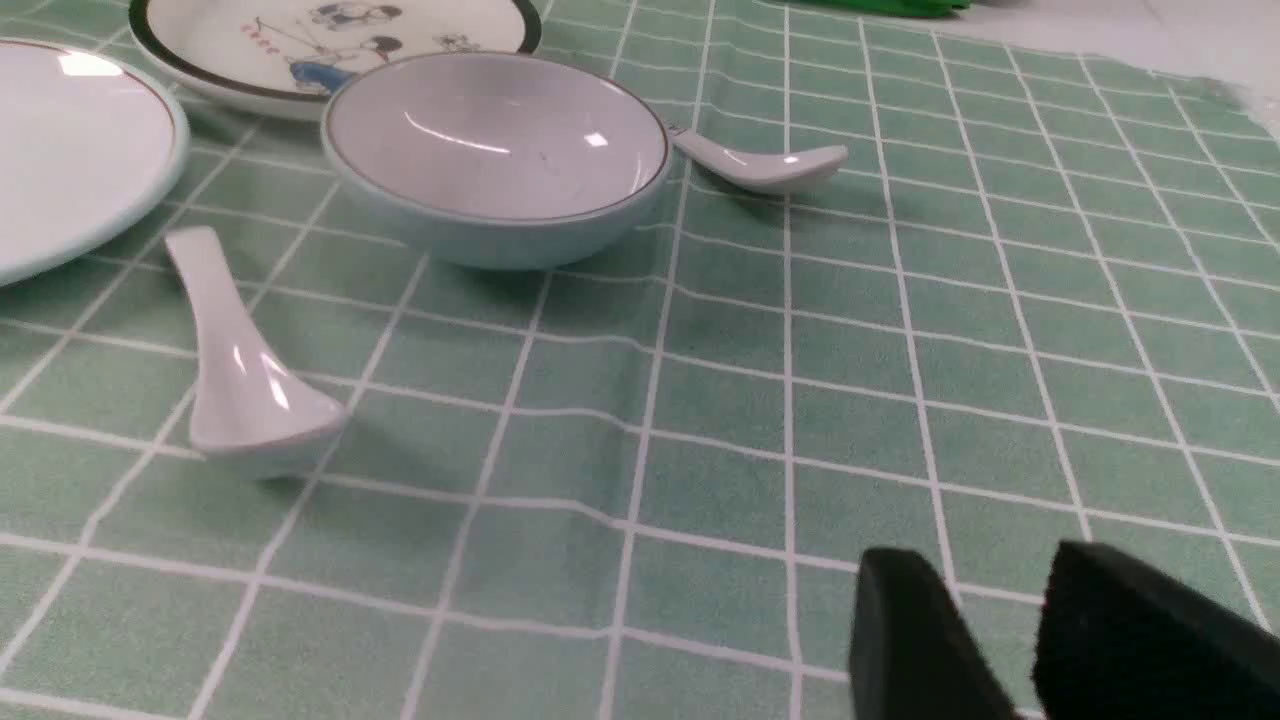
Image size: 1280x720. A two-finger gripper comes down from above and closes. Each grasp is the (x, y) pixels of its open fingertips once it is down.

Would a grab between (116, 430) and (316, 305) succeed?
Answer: Yes

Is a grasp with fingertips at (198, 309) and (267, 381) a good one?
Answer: No

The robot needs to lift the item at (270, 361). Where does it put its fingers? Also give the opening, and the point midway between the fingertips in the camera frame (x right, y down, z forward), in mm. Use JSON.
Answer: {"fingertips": [[154, 382], [298, 337]], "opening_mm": 45, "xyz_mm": [-139, -6, 296]}

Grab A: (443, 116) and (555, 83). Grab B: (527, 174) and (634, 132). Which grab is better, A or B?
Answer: B

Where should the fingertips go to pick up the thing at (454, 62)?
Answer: [[538, 186], [686, 169]]

